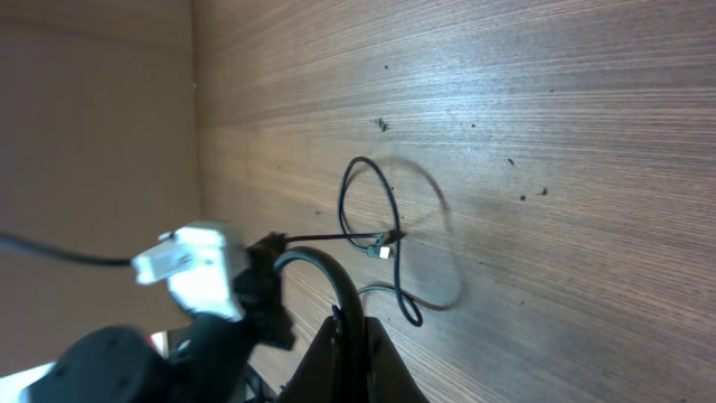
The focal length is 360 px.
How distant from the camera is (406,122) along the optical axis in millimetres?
391

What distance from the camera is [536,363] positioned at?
12.42 inches

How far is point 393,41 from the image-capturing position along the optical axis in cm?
39.1

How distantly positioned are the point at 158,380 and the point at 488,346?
284 millimetres

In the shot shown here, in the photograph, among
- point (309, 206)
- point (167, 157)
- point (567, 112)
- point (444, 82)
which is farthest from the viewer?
point (167, 157)

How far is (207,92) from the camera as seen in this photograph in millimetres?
789

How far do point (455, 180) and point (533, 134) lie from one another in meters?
0.08

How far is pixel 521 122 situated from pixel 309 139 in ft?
1.00

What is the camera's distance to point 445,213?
368 mm

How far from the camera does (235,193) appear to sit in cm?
74.0

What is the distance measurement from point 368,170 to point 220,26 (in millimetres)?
486

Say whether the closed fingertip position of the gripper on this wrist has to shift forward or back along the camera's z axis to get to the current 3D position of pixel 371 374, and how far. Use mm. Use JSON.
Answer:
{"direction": "back", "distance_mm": 31}

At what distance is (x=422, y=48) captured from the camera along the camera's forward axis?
365mm

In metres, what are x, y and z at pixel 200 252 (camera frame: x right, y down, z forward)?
(-0.107, 0.036, 0.252)

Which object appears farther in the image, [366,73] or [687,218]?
[366,73]

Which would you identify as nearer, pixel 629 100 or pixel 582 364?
pixel 629 100

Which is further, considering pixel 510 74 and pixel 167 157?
pixel 167 157

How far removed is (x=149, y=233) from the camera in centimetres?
83.1

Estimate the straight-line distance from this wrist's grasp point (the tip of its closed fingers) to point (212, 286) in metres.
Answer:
0.20

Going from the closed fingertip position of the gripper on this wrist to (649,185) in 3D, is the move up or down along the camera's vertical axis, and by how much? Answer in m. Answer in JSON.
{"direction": "up", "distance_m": 0.045}

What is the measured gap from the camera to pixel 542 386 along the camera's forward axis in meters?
0.31

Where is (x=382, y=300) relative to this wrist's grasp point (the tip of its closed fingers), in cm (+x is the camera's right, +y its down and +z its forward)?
(3.5, 9.0, 35.8)

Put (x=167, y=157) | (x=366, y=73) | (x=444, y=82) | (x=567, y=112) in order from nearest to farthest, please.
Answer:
1. (x=567, y=112)
2. (x=444, y=82)
3. (x=366, y=73)
4. (x=167, y=157)

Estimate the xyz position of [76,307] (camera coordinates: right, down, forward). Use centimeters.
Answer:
(-59.2, 22.7, 76.6)

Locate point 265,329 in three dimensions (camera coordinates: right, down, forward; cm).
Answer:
(-7.0, 10.2, 28.6)

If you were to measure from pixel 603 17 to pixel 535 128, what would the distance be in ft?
0.28

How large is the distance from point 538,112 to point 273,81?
1.382ft
